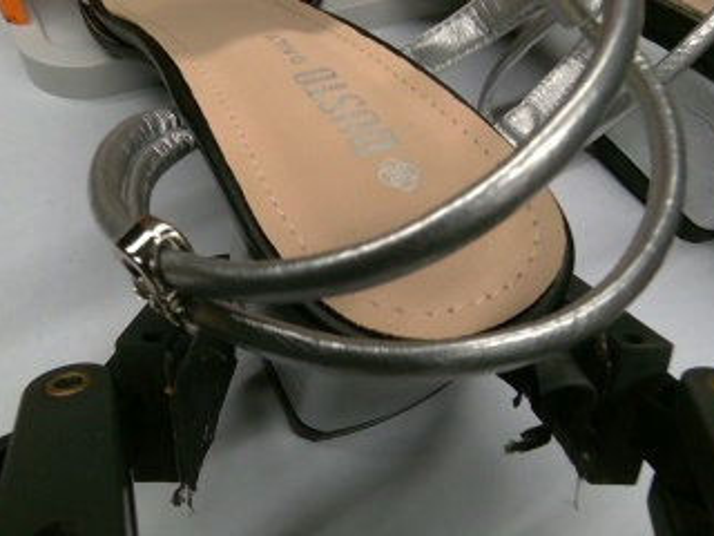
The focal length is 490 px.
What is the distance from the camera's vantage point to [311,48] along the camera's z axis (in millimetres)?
101

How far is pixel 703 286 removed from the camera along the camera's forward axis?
14.8cm

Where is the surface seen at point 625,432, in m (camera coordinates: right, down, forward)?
(0.038, 0.023, 0.071)

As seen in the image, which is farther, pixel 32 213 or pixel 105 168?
pixel 32 213

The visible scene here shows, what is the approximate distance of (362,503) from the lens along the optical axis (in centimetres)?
10.2

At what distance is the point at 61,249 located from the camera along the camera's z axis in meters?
0.124

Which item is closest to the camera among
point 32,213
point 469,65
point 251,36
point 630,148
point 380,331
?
point 380,331

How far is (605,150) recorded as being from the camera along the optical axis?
171 mm

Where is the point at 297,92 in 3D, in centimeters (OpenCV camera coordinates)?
(-1.1, -3.3, 9.1)

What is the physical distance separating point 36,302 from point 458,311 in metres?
0.104

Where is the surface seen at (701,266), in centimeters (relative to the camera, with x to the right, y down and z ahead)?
(10.4, 0.0, 15.2)

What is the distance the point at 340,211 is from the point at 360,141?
1.7 cm

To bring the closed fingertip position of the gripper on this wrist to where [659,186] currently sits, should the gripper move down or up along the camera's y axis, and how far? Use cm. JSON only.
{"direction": "up", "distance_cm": 1.9}

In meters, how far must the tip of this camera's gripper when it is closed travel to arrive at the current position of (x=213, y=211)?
0.056

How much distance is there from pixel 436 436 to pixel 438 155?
0.064 metres

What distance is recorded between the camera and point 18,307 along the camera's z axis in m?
0.113

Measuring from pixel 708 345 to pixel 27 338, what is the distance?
0.176 metres

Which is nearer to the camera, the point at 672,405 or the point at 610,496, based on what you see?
the point at 672,405

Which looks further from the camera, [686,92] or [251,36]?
[686,92]

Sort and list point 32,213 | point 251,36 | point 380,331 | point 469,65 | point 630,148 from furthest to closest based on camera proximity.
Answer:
1. point 469,65
2. point 630,148
3. point 32,213
4. point 251,36
5. point 380,331

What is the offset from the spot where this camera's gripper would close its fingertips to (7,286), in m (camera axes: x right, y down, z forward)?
(-0.090, -0.003, 0.002)

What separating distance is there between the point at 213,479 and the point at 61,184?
9.5 cm

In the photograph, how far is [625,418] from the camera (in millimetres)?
71

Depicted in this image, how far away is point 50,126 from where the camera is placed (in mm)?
147

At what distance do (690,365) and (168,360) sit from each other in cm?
13.2

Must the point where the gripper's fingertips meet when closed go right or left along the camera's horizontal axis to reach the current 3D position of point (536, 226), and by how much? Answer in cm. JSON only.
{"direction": "right", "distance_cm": 2.5}

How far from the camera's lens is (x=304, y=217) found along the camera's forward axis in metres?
0.072
